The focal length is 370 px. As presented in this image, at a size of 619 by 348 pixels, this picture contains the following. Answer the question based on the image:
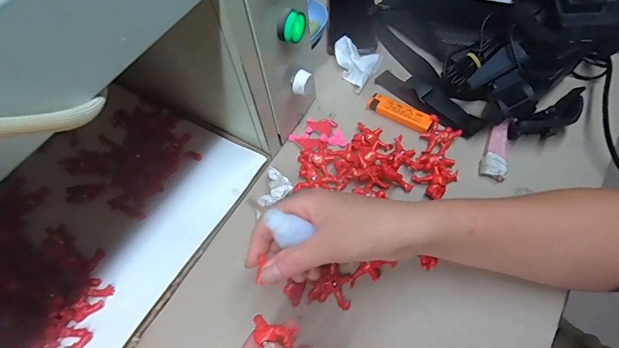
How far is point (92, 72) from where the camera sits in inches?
7.62

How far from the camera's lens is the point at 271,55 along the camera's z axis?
336 mm

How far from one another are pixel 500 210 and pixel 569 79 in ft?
0.916

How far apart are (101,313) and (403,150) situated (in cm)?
34.5

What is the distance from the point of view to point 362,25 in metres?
0.530

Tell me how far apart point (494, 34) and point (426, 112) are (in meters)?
0.156

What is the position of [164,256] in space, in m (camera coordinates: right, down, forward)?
(-0.145, 0.082, 0.365)

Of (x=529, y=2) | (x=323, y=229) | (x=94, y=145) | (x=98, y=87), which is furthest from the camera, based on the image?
(x=529, y=2)

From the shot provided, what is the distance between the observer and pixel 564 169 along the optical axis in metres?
0.391

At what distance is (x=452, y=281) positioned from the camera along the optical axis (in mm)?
345

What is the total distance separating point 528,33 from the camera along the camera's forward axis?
432 mm

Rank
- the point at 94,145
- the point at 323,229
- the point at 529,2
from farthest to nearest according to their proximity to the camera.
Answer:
the point at 529,2 → the point at 94,145 → the point at 323,229

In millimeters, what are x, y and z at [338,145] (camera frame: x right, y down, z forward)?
(34, -34, 432)

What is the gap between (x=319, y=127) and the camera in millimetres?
446

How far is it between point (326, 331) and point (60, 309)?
0.792 feet

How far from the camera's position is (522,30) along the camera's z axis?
435 millimetres

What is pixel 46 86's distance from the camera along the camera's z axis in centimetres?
17.6

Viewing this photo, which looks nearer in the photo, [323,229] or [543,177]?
[323,229]

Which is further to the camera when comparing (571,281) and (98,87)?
(571,281)

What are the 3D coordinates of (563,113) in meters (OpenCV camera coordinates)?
(0.275, -0.065, 0.396)

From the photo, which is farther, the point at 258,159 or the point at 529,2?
the point at 529,2

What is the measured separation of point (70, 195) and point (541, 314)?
0.490 meters

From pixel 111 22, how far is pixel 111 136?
287 millimetres
